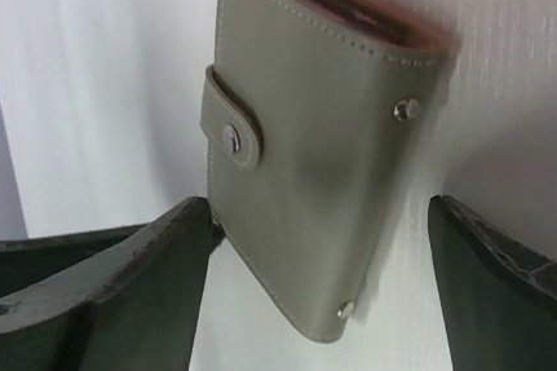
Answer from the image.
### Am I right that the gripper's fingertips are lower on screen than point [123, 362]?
No.

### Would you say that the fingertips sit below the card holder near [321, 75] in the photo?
Yes.

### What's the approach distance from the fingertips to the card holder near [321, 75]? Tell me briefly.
Looks like 2.5 cm.

